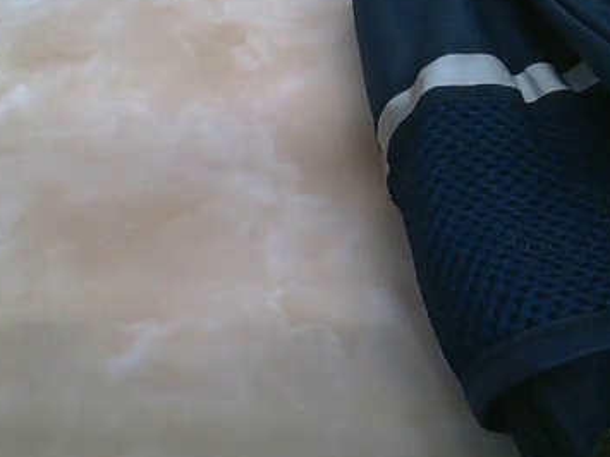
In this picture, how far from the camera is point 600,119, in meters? 0.161 meters
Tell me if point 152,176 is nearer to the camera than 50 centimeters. Yes
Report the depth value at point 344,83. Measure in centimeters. 22.6 centimeters
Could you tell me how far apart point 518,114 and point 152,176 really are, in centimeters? 10.4 centimeters
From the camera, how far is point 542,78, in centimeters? 17.1 centimeters
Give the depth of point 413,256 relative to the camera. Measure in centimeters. 16.9 centimeters
